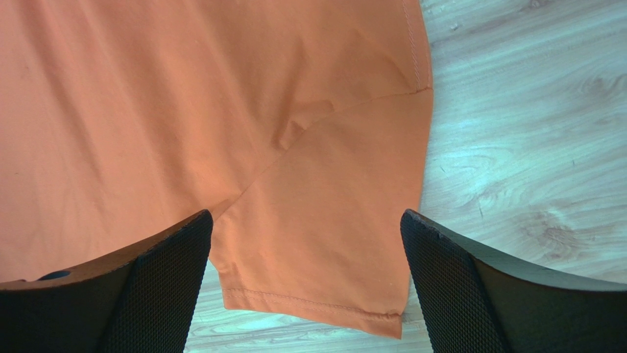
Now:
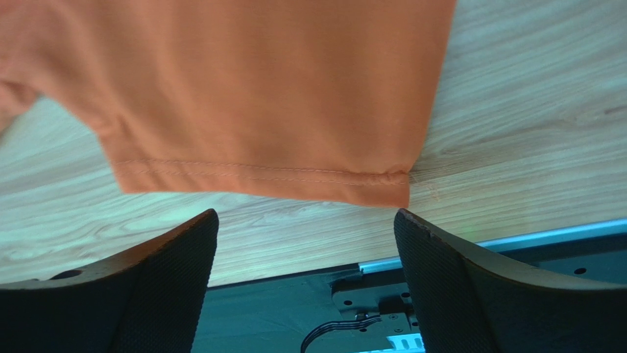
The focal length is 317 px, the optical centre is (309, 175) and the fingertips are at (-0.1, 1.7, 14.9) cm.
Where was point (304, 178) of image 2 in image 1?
[335, 311]
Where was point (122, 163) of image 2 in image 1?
[229, 290]
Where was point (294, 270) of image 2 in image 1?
out of view
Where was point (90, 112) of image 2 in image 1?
[219, 261]
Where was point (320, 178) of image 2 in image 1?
[345, 312]
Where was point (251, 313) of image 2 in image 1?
out of view
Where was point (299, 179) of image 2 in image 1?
[332, 311]
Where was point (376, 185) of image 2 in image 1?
[380, 321]
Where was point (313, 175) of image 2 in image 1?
[341, 310]
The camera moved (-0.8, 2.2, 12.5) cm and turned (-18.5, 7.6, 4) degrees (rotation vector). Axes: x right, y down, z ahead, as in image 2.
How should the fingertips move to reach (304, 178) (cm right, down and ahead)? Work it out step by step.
Same point in image 1: (335, 311)
Lens distortion: small
Without the rotation = (335, 311) rotated by (18.5, -7.6, -4) degrees = (297, 200)
Disparity in y = 200 - 178 = 22 px
Pixels from centre = 200 - 175 = 25 px
Depth = (focal length * move down - pixels from centre * move ahead) / disparity = (317 * 2.2 - 25 * 12.5) / 22 = (697.4 - 312.5) / 22 = 384.9 / 22 = 17.5 cm
Right of the camera = (x - centre x) * depth / focal length = (304 - 309) * 17.5 / 317 = -0.3 cm
Down from the camera = (y - centre y) * depth / focal length = (178 - 175) * 17.5 / 317 = 0.2 cm
Offset = (right, down, depth) - fingertips = (-0.3, 0.2, 17.5) - (-0.1, 1.7, 14.9) = (-0.2, -1.5, 2.6) cm
Would closing now pinch that exact spot? no
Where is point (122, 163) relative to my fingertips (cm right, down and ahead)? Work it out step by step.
Same point in image 1: (229, 290)
Lens distortion: small
Without the rotation = (229, 290) rotated by (18.5, -7.6, -4) degrees = (194, 192)
Disparity in x = 194 - 122 = 72 px
Pixels from centre = 194 - 309 = -115 px
Depth = (focal length * move right - pixels from centre * move ahead) / disparity = (317 * (-0.8) - (-115) * 12.5) / 72 = (-253.6 - (-1437.5)) / 72 = 1183.9 / 72 = 16.4 cm
Right of the camera = (x - centre x) * depth / focal length = (122 - 309) * 16.4 / 317 = -9.7 cm
Down from the camera = (y - centre y) * depth / focal length = (163 - 175) * 16.4 / 317 = -0.6 cm
Offset = (right, down, depth) - fingertips = (-9.7, -0.6, 16.4) - (-0.1, 1.7, 14.9) = (-9.6, -2.3, 1.5) cm
Would closing now pinch that exact spot? no
